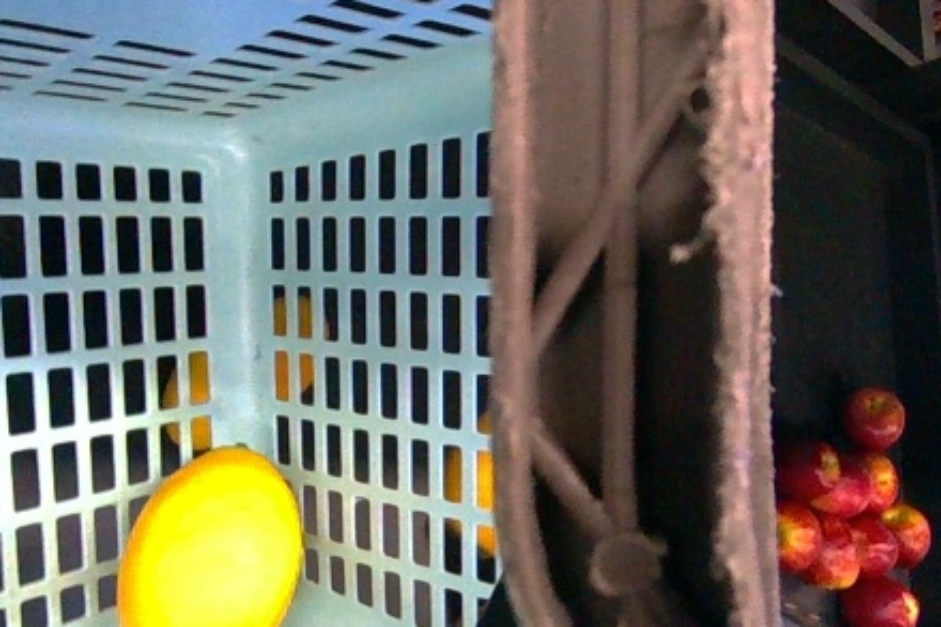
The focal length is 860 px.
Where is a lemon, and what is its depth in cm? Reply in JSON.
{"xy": [212, 570], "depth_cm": 30.4}
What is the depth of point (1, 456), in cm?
28.6
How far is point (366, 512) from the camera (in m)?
0.322
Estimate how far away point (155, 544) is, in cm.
29.8
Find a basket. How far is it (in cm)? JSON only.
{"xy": [93, 3], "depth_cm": 20.0}
